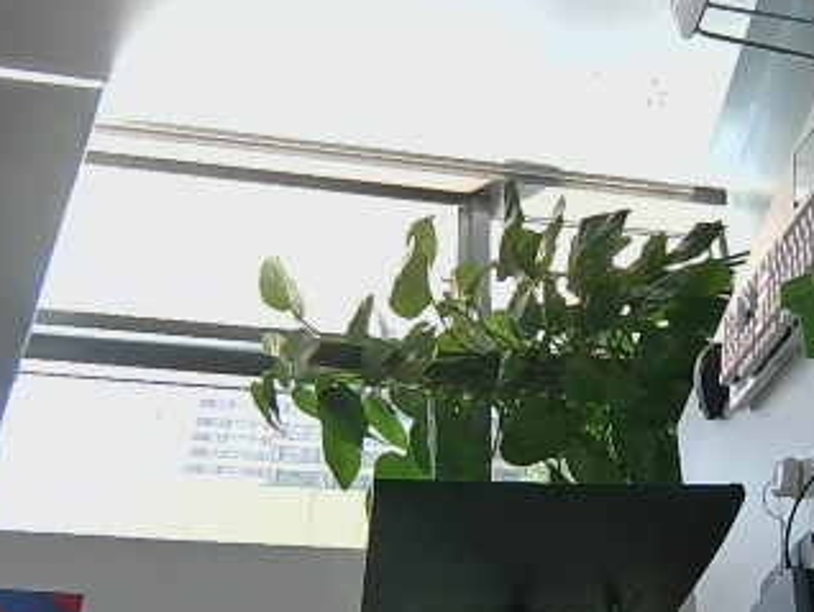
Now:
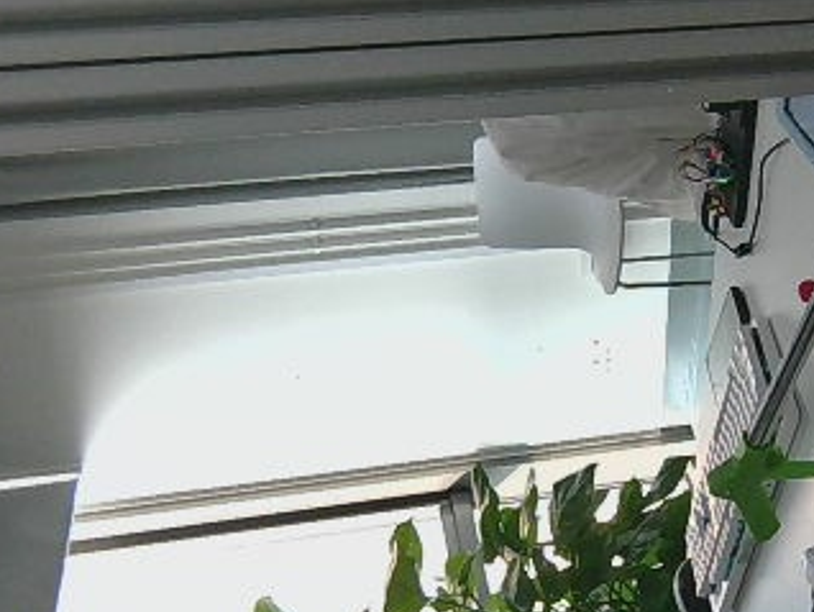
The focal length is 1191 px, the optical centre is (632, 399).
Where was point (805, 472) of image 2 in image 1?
out of view
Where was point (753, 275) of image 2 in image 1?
out of view
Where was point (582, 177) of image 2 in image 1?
out of view
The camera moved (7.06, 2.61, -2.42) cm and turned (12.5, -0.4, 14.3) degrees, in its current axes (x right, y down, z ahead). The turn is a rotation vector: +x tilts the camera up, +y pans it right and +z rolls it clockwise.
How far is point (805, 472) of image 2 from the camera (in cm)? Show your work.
In image 1: out of view, so can't triangulate
Depth by eye ≈ 107.0 cm
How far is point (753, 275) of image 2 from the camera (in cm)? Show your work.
In image 1: out of view, so can't triangulate
Depth by eye ≈ 122.4 cm
